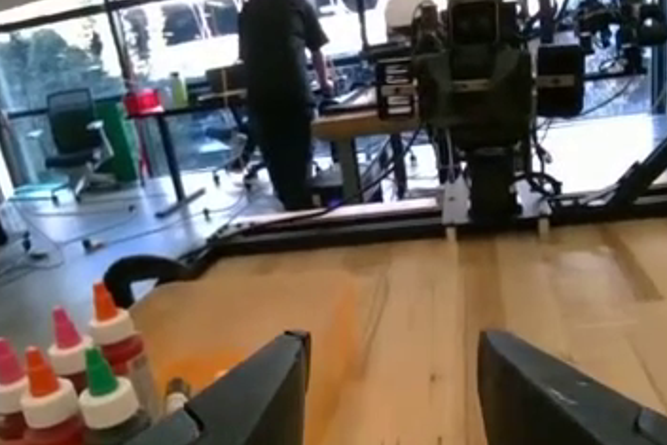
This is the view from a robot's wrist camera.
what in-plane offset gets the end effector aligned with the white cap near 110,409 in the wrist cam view left 125mm; down 122mm
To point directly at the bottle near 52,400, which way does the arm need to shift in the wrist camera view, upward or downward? down
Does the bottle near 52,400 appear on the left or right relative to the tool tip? left
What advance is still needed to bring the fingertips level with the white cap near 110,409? approximately 164mm
